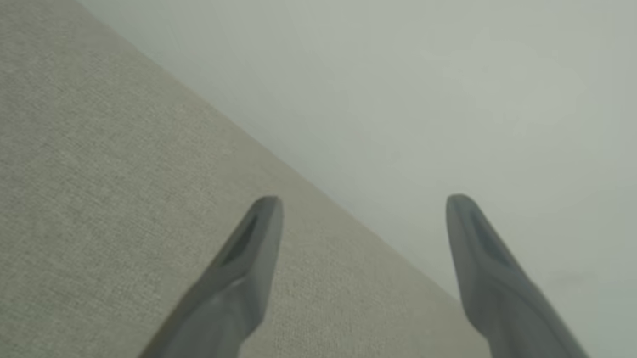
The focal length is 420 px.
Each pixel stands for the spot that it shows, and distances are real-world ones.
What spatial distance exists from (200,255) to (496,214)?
0.58m

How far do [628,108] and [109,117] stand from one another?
0.72 meters

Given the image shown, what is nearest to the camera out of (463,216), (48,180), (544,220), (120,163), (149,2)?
(463,216)

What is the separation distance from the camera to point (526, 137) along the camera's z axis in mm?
639

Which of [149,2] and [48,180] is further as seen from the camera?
[149,2]

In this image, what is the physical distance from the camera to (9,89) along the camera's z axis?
0.27 m

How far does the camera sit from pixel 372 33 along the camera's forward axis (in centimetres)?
56.7

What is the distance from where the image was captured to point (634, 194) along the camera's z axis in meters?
0.69

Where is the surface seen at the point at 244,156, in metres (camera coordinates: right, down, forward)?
(-0.073, -0.023, 0.428)

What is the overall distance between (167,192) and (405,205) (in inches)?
18.80

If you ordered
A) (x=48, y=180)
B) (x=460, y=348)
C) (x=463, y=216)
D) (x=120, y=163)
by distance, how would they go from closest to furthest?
(x=463, y=216) < (x=48, y=180) < (x=120, y=163) < (x=460, y=348)

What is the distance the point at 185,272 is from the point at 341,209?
0.26 metres

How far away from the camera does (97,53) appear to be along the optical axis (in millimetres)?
369

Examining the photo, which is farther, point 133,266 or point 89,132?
point 89,132

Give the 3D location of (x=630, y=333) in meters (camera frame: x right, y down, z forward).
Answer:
(0.748, 0.377, 0.890)

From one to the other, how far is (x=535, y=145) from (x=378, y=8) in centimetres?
34.2

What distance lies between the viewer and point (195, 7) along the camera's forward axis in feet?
1.82

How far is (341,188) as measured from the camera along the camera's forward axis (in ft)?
2.27

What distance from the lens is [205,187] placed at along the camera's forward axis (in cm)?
33.9

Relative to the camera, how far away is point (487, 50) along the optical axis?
572 millimetres

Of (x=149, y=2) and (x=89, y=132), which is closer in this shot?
(x=89, y=132)

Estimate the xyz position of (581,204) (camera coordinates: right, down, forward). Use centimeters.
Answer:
(48.2, 4.6, 70.3)

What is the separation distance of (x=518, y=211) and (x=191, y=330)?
2.456 ft
